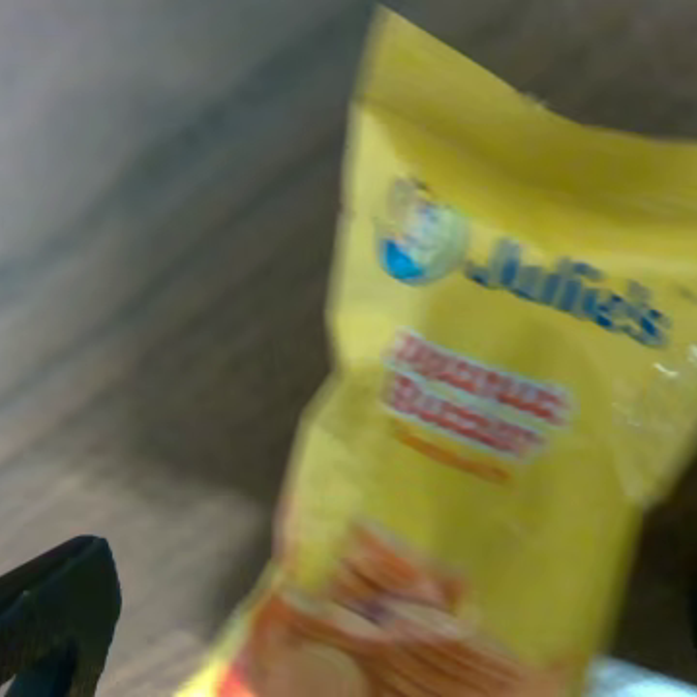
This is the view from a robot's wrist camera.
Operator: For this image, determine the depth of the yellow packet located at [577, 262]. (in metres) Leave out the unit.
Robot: 0.076
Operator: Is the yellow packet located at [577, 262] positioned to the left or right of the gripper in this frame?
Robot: right
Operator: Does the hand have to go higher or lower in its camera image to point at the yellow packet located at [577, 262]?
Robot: up
